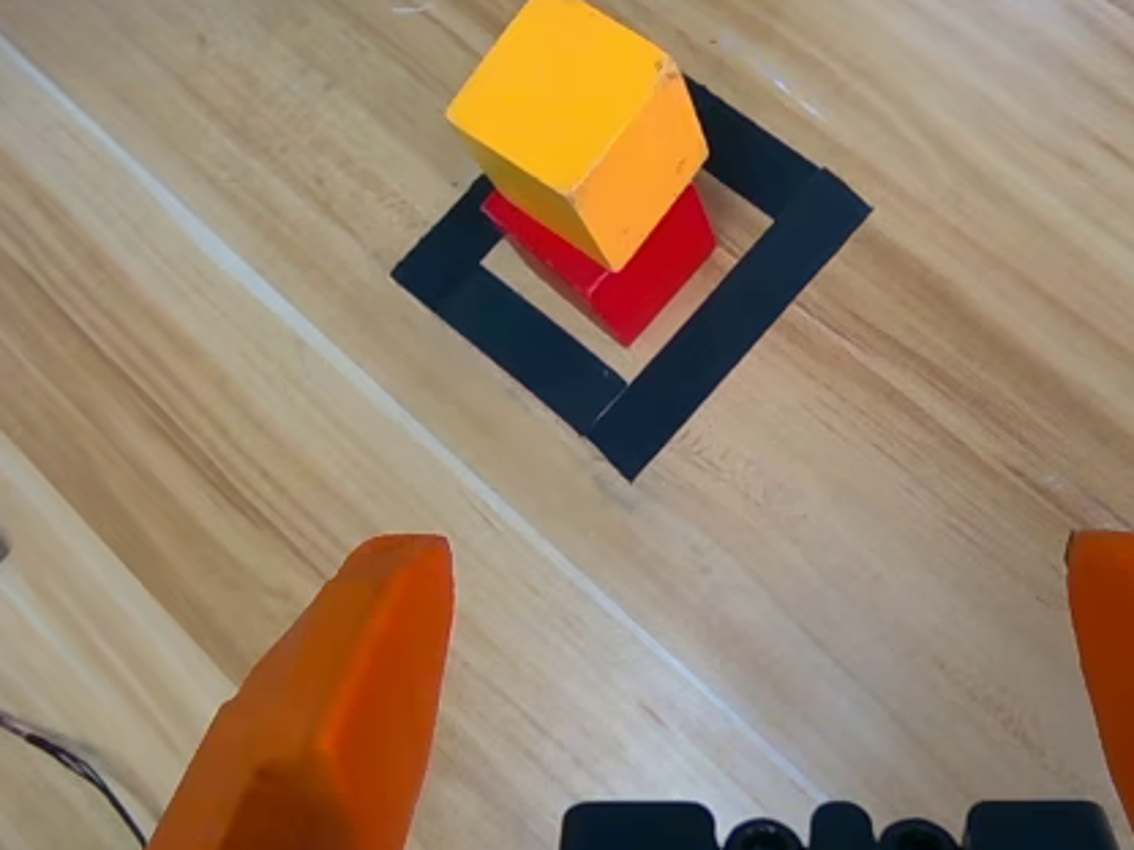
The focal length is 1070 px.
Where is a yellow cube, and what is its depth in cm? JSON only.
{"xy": [576, 121], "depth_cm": 22.9}
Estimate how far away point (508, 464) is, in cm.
30.5
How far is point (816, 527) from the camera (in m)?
0.287
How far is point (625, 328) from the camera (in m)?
0.296
